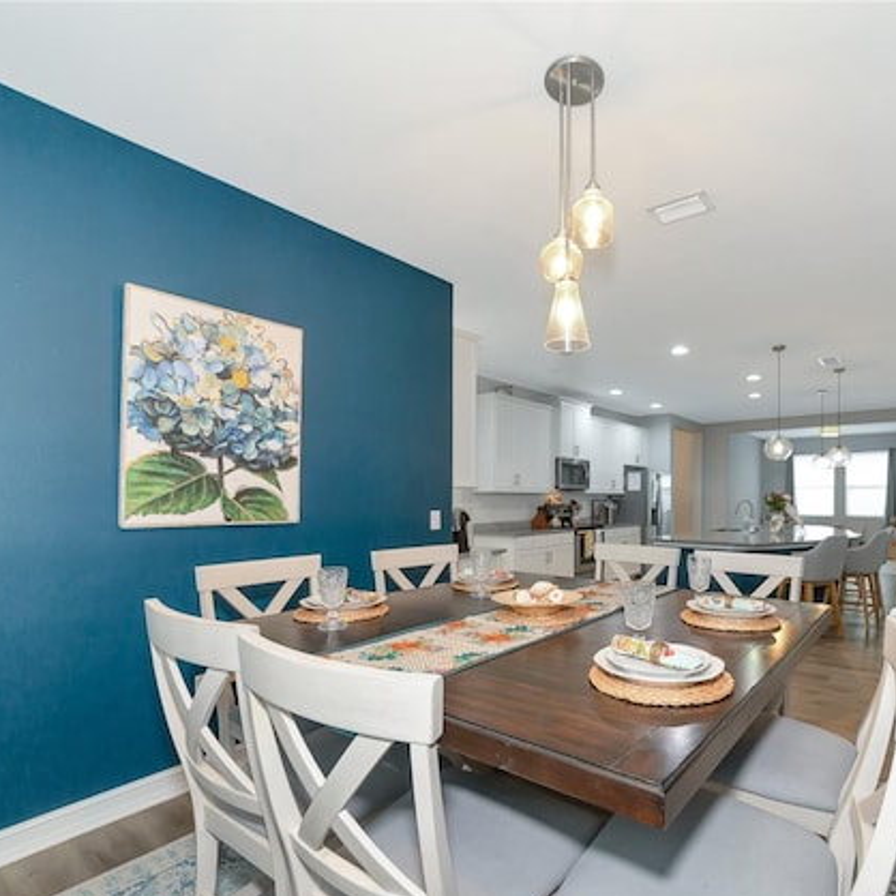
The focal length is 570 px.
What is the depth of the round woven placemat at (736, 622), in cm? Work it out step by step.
Edge pixels: (680, 619), (781, 626)
Physical span ≈ 30.8 cm
Span in pixels = √((781 - 680)² + (626 - 619)²) = 101 px
Depth = focal length · physical span / span in pixels = 570 · 30.8 / 101 = 173.8 cm
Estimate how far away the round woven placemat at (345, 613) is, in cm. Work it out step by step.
Edge pixels: (292, 617), (389, 611)
Physical span ≈ 31.0 cm
Span in pixels = √((389 - 292)² + (617 - 611)²) = 97 px
Depth = focal length · physical span / span in pixels = 570 · 31.0 / 97 = 182.2 cm
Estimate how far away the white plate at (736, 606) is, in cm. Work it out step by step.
Edge pixels: (686, 604), (776, 609)
Physical span ≈ 29.3 cm
Span in pixels = √((776 - 686)² + (609 - 604)²) = 90 px
Depth = focal length · physical span / span in pixels = 570 · 29.3 / 90 = 185.6 cm
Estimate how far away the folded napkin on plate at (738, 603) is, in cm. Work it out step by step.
Edge pixels: (690, 602), (773, 606)
Physical span ≈ 27.9 cm
Span in pixels = √((773 - 690)² + (606 - 602)²) = 83 px
Depth = focal length · physical span / span in pixels = 570 · 27.9 / 83 = 191.6 cm
